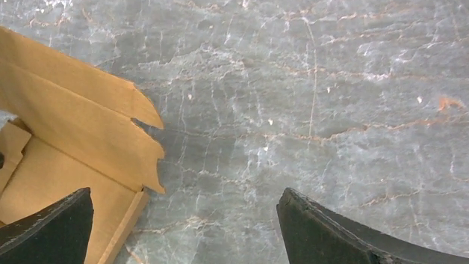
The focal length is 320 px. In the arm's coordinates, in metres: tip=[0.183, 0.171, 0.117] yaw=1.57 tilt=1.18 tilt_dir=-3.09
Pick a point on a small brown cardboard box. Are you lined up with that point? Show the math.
Small brown cardboard box: at (74, 146)
Where the gripper would land if lowered vertically: (201, 220)
Error right in the picture ≈ -0.096 m
Error up in the picture ≈ 0.054 m
Picture right, in the arm's axes = (cos(yaw), sin(yaw)) = (cos(1.57), sin(1.57)) = (0.001, 1.000)
Picture up, in the arm's axes = (-sin(yaw), cos(yaw)) = (-1.000, 0.001)
Move = error right × picture right + error up × picture up = -0.096 × (0.001, 1.000) + 0.054 × (-1.000, 0.001) = (-0.054, -0.096) m
Goal = tip + move = (0.183, 0.171) + (-0.054, -0.096) = (0.129, 0.075) m
Distance to move = √((-0.054)² + (-0.096)²) = 0.110 m
Lined up (within 0.02 m)? 0.110 ≥ 0.02, so no
